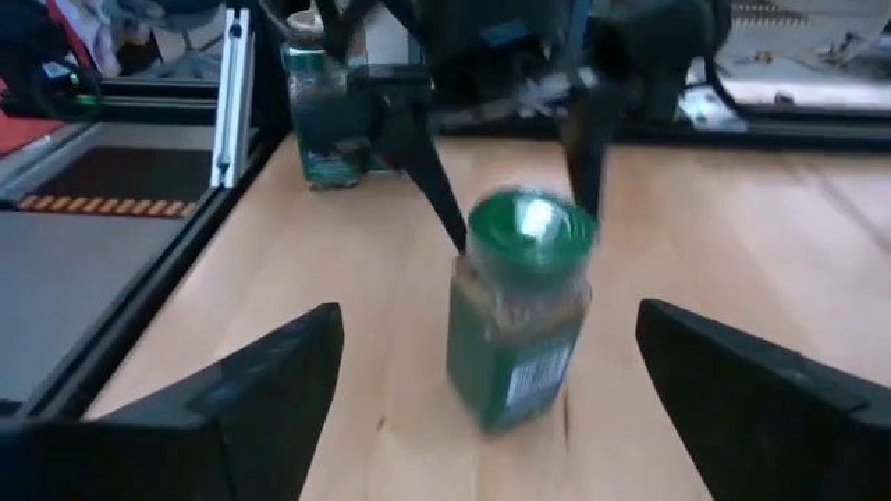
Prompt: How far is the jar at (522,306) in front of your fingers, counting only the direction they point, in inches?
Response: Looks like 1.9 inches.

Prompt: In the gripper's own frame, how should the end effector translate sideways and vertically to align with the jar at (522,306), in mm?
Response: Move the gripper 17 millimeters right and 20 millimeters down.

